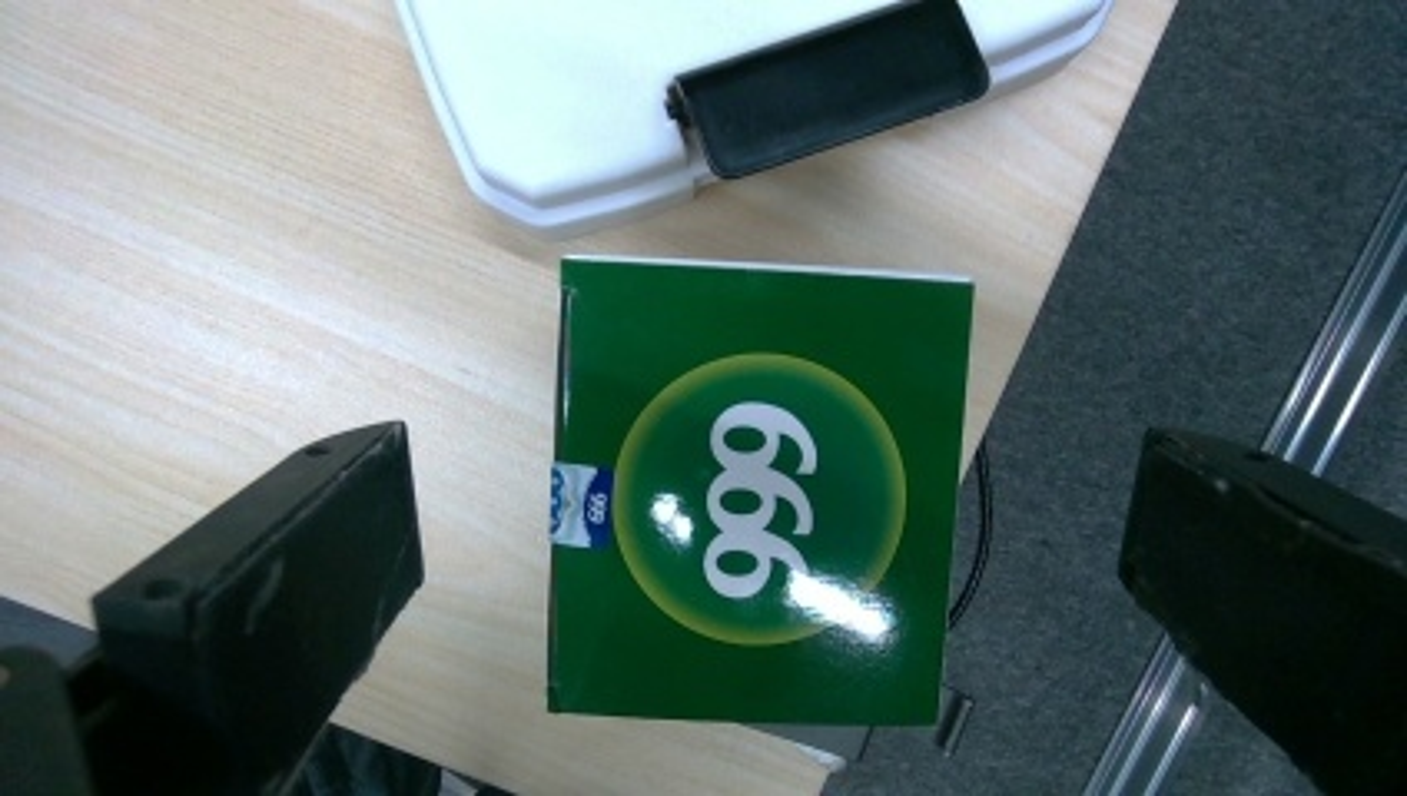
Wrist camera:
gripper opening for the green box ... 7 cm.
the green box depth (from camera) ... 13 cm.
